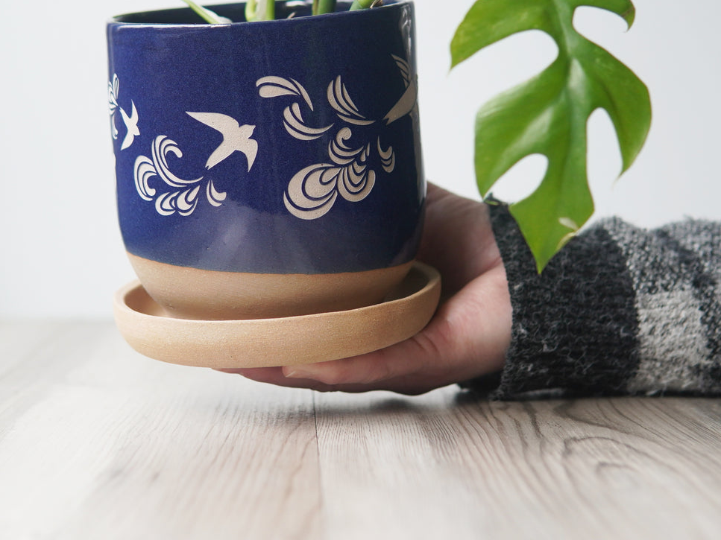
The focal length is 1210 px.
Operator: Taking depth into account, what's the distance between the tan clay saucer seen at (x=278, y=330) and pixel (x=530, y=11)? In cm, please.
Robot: Approximately 16.2cm
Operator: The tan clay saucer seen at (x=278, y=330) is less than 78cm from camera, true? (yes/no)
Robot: Yes
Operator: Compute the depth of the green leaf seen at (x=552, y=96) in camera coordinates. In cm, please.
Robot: Approximately 47.1cm
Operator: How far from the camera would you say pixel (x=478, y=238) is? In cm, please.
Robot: Approximately 60.0cm
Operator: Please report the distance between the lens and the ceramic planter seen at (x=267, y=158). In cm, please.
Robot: Approximately 48.3cm
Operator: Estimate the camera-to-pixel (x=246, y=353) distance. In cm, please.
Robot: Approximately 49.0cm
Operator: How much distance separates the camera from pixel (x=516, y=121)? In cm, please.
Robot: Approximately 46.8cm
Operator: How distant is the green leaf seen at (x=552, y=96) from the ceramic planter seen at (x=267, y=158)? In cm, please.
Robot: Approximately 11.5cm
